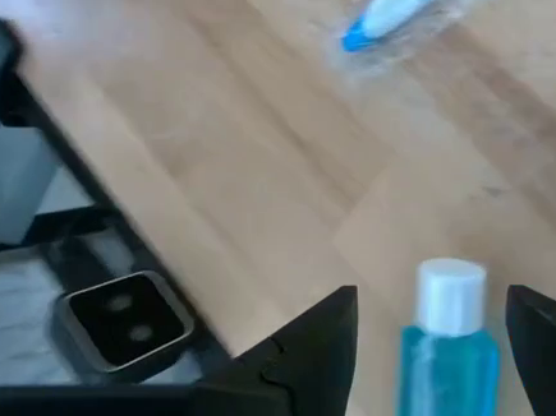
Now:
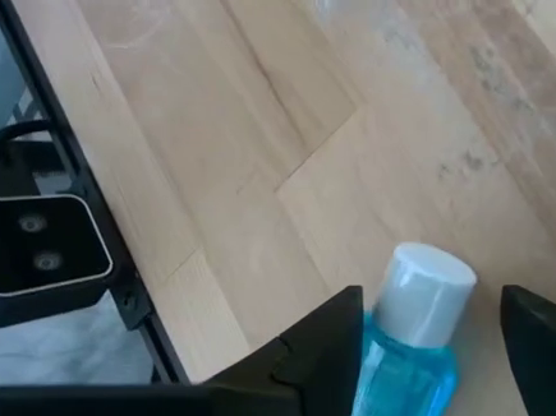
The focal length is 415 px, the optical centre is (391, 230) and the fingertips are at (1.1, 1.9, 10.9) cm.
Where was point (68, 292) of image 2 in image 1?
[160, 357]
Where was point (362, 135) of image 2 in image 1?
[396, 182]
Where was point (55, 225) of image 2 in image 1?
[137, 302]
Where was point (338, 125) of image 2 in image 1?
[372, 177]
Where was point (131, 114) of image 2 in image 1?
[181, 191]
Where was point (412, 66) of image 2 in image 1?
[428, 123]
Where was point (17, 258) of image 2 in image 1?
[116, 336]
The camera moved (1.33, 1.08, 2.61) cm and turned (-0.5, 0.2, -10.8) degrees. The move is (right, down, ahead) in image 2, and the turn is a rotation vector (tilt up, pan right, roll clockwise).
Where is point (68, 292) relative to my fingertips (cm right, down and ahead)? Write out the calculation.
Same point in image 1: (160, 357)
Lens distortion: small
With the camera's turn undone = (160, 357) rotated by (0.5, -0.2, 10.8) degrees = (139, 308)
Disparity in x = 139 - 68 = 71 px
Pixels from centre = 139 - 391 = -252 px
Depth = (focal length * move right - pixels from centre * move ahead) / disparity = (415 * 1.33 - (-252) * 2.61) / 71 = (551.95 - (-657.72)) / 71 = 1209.67 / 71 = 17.0 cm
Right of the camera: about -13.5 cm
Down from the camera: about 2.6 cm
From the fingertips = (right, down, depth) - fingertips = (-13.5, 2.6, 17.0) - (1.1, 1.9, 10.9) = (-14.6, 0.7, 6.1) cm
Would the fingertips close on that exact spot? no
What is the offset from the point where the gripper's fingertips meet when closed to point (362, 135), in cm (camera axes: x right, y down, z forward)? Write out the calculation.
Same point in image 1: (396, 182)
Lens distortion: small
With the camera's turn undone = (396, 182) rotated by (0.5, -0.2, 10.8) degrees = (404, 180)
Disparity in y = 180 - 135 = 45 px
Pixels from centre = 180 - 230 = -50 px
Depth = (focal length * move down - pixels from centre * move ahead) / disparity = (415 * 1.08 - (-50) * 2.61) / 45 = (448.2 - (-130.5)) / 45 = 578.7 / 45 = 12.9 cm
Right of the camera = (x - centre x) * depth / focal length = (362 - 391) * 12.9 / 415 = -0.9 cm
Down from the camera = (y - centre y) * depth / focal length = (135 - 230) * 12.9 / 415 = -3.0 cm
From the fingertips = (right, down, depth) - fingertips = (-0.9, -3.0, 12.9) - (1.1, 1.9, 10.9) = (-2.0, -4.9, 2.0) cm
Would the fingertips close on that exact spot? no
